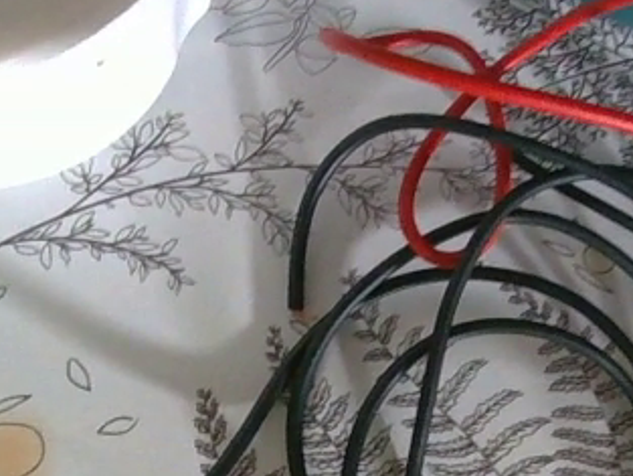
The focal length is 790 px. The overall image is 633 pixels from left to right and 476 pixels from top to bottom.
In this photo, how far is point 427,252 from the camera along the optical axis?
6.47 inches

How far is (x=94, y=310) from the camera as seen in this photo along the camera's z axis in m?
0.160

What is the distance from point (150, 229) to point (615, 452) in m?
0.107

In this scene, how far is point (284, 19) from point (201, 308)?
0.226 feet

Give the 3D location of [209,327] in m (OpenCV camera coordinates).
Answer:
(-0.021, 0.018, 0.160)

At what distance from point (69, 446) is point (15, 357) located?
2.0cm

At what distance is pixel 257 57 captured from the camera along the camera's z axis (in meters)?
0.179

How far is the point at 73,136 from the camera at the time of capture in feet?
0.485

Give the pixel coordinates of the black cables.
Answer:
(302, 244)

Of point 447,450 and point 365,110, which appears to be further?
point 365,110

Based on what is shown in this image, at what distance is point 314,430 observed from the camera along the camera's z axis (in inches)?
6.11

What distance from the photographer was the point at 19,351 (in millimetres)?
156

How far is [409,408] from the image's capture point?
0.158m

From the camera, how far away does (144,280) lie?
162mm

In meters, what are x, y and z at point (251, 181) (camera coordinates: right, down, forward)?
(-0.013, -0.012, 0.170)

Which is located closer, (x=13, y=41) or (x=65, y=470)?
(x=65, y=470)

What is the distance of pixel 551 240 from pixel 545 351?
0.083 ft
